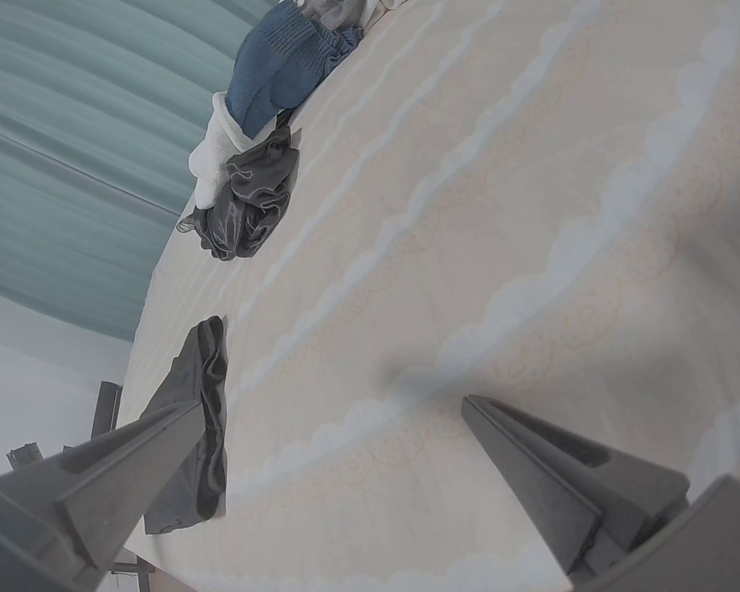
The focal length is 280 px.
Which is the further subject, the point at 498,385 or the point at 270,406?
the point at 270,406

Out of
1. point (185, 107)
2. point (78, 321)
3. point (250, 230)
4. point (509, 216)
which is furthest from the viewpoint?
point (78, 321)

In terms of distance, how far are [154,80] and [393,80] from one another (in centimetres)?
157.8

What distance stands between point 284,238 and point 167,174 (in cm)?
166.6

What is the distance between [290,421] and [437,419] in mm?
101

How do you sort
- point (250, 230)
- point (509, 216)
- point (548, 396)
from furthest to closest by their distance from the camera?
point (250, 230) > point (509, 216) > point (548, 396)

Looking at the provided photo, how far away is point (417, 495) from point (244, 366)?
18.3cm

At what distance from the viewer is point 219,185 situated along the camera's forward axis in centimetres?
34.1

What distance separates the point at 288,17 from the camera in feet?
0.808

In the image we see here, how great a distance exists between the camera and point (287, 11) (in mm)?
242

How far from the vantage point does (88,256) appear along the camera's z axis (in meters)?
1.420

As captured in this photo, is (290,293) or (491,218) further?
(290,293)

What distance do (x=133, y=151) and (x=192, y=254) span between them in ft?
4.137

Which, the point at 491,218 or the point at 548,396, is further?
the point at 491,218

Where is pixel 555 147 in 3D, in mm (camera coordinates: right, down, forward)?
(80, -59, 101)

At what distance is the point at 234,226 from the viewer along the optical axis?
0.953ft

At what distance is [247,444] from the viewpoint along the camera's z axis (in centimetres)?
19.2

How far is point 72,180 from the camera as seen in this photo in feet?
3.398

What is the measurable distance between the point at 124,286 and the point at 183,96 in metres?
1.556

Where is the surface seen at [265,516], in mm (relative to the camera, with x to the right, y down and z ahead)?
(-62, 147, 154)

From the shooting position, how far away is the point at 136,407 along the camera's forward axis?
0.613 meters

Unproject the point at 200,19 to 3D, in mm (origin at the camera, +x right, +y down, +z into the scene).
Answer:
(-756, -1303, 804)

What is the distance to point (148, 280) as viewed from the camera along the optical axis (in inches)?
70.47
